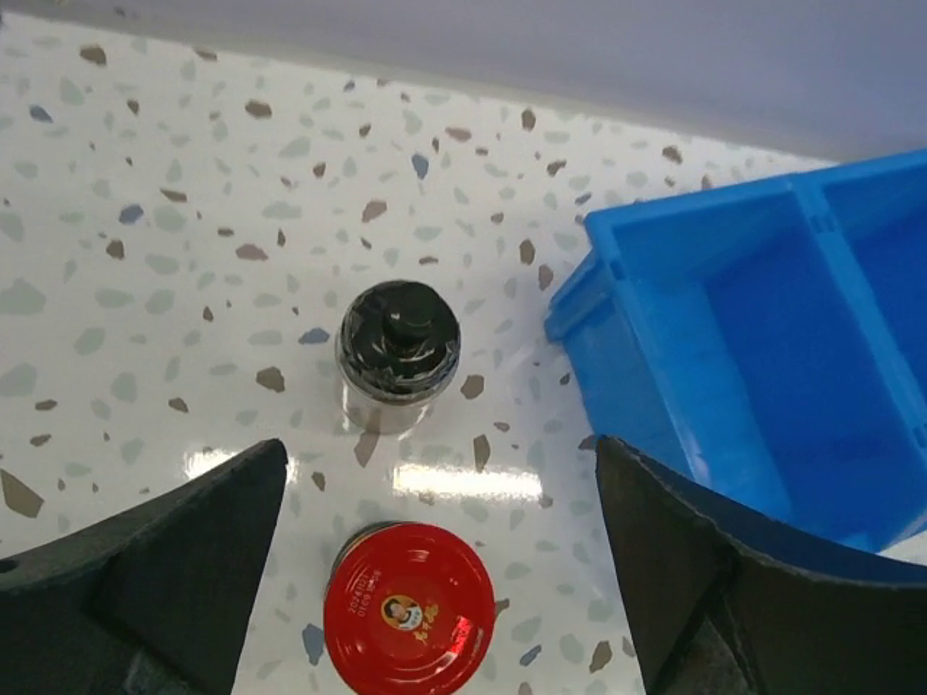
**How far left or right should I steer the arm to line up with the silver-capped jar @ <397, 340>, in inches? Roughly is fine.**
left: 1 inch

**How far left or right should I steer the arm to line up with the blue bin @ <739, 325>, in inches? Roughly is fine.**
right: 8 inches

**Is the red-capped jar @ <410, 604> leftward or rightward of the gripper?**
left

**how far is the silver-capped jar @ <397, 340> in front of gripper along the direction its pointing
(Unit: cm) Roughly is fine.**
around 9 centimeters

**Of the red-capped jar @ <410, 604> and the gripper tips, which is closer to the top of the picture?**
the gripper tips

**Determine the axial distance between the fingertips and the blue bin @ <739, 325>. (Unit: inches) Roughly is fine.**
around 8 inches

